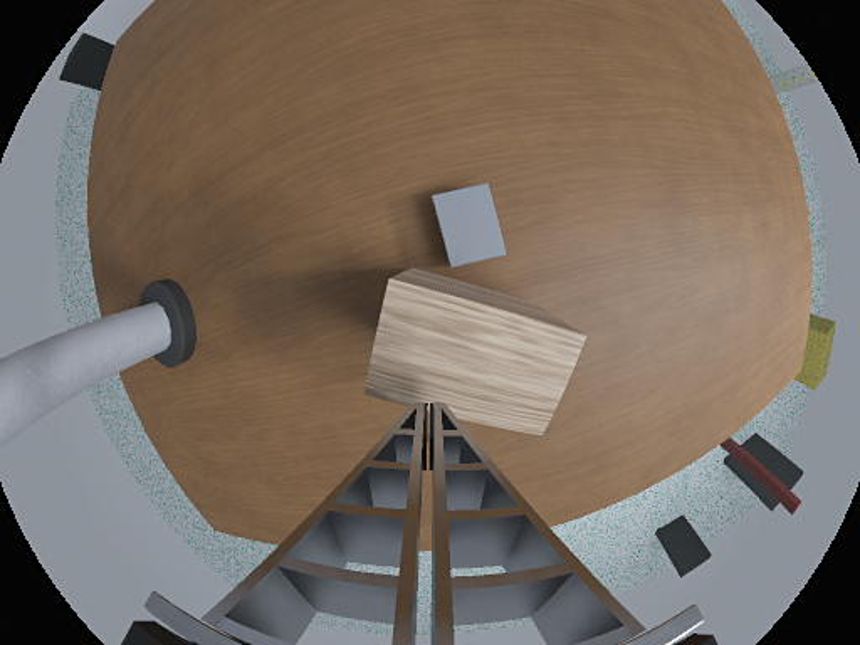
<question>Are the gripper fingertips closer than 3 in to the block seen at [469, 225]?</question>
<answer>no</answer>
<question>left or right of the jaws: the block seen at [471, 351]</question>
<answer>Pretty sure it's right.</answer>
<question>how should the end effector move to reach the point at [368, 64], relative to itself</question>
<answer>Shift 1.9 in left, 8.5 in up and 4.2 in forward.</answer>
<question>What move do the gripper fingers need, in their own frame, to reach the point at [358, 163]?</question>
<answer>Move the gripper 2.0 in left, 5.0 in up and 4.1 in forward.</answer>
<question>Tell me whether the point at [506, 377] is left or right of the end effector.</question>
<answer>Going by the photo, right.</answer>
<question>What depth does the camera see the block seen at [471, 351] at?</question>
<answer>Estimated at 4.5 in.</answer>
